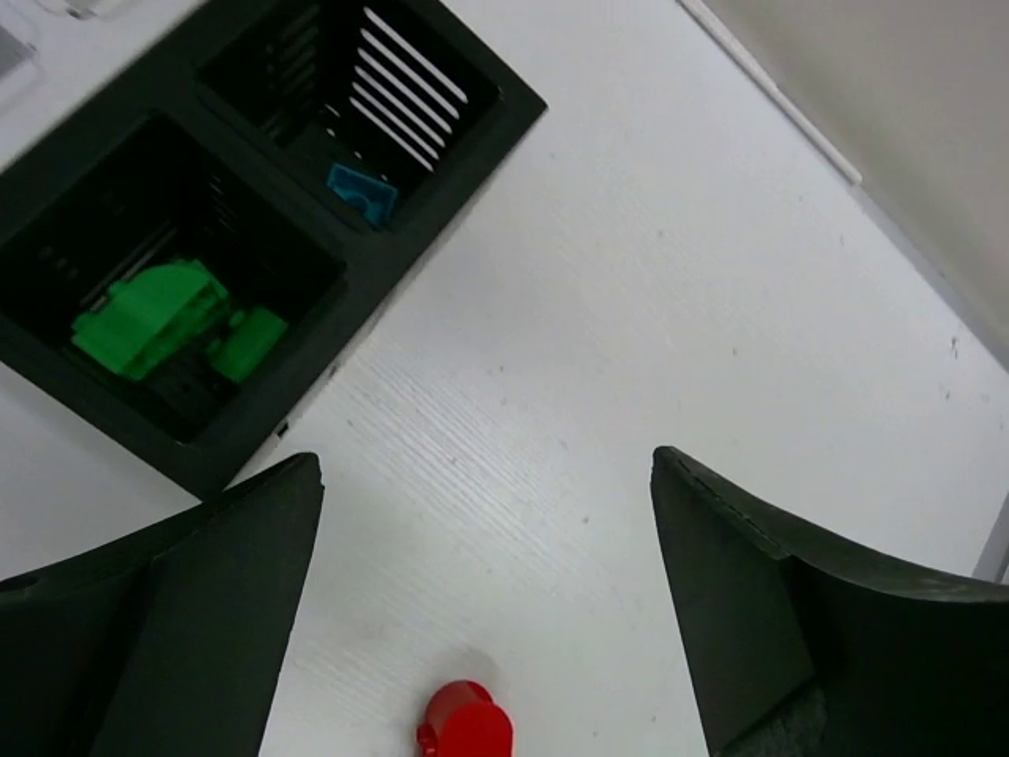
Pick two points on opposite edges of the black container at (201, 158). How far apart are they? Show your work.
Actual size ≈ 10.6 cm
Edge pixels: (105, 87), (376, 309)
Size in the image = √((376 − 105)² + (309 − 87)²) = 350 px
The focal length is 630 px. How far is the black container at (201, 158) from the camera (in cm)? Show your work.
Distance from the camera = focal length × actual size / size in the image = 630 × 10.6 / 350 = 19.1 cm
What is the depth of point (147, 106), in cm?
19.3
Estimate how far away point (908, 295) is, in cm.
47.7
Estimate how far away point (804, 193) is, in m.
0.454
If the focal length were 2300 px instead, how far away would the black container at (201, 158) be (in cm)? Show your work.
Distance from the camera = focal length × actual size / size in the image = 2300 × 10.6 / 350 = 69.7 cm
